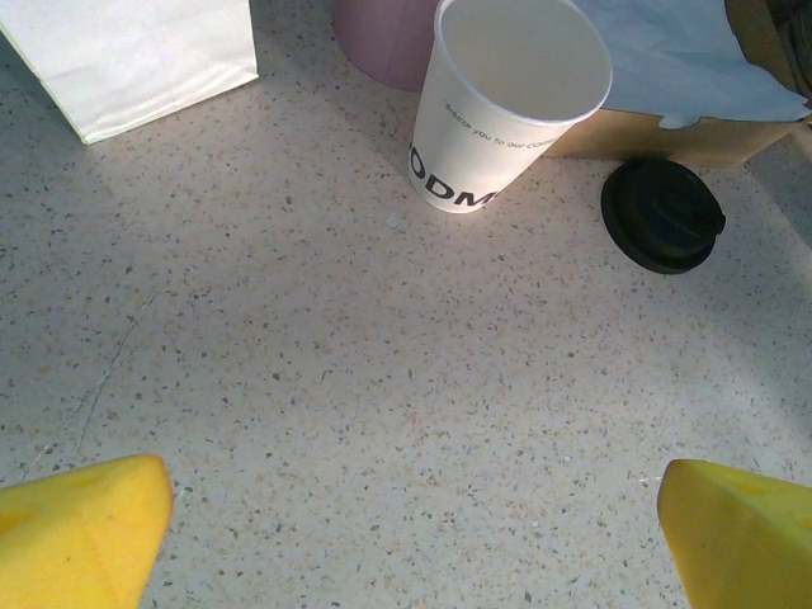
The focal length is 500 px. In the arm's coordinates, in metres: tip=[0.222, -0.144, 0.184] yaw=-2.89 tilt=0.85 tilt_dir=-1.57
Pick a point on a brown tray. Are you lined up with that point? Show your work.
Brown tray: at (673, 133)
Where the gripper would land if lowered straight down: (323, 479)
Gap right in the picture: about 0.218 m
Gap up in the picture: about 0.223 m
Picture right, in the arm's axes = (cos(yaw), sin(yaw)) = (cos(-2.89), sin(-2.89)) = (-0.969, -0.249)
Picture up, in the arm's axes = (-sin(yaw), cos(yaw)) = (0.249, -0.969)
Move = gap right * picture right + gap up * picture up = 0.218 * (-0.969, -0.249) + 0.223 * (0.249, -0.969) = (-0.156, -0.270) m
New position = tip + move = (0.222, -0.144) + (-0.156, -0.270) = (0.066, -0.414) m
Length of the move = sqrt((-0.156)^2 + (-0.270)^2) = 0.312 m
Lined up (within 0.02 m)? 0.312 >= 0.02, so no
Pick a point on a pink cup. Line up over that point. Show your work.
Pink cup: at (381, 46)
Where the gripper would land if lowered straight down: (323, 479)
Gap right in the picture: about 0.018 m
Gap up in the picture: about 0.259 m
Picture right, in the arm's axes = (cos(yaw), sin(yaw)) = (cos(-2.89), sin(-2.89)) = (-0.969, -0.249)
Picture up, in the arm's axes = (-sin(yaw), cos(yaw)) = (0.249, -0.969)
Move = gap right * picture right + gap up * picture up = 0.018 * (-0.969, -0.249) + 0.259 * (0.249, -0.969) = (0.047, -0.255) m
New position = tip + move = (0.222, -0.144) + (0.047, -0.255) = (0.269, -0.399) m
Length of the move = sqrt(0.047^2 + (-0.255)^2) = 0.259 m
Lined up to begin with (within 0.02 m)? 0.259 >= 0.02, so no
